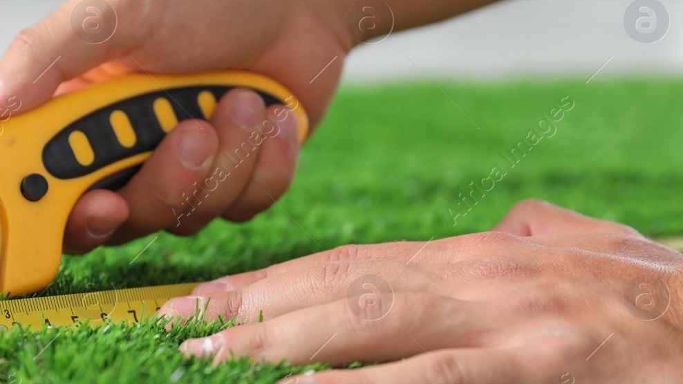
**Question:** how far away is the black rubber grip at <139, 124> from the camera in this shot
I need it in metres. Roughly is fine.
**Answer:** 0.48 m.

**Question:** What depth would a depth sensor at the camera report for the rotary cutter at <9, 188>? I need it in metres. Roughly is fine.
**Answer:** 0.44 m.

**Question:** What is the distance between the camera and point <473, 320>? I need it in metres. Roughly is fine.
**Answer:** 0.38 m.

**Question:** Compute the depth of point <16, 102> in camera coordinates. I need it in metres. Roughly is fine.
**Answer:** 0.45 m.

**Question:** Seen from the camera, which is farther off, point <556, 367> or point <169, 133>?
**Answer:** Point <169, 133>.

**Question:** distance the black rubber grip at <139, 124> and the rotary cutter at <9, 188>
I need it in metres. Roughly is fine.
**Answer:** 0.06 m.

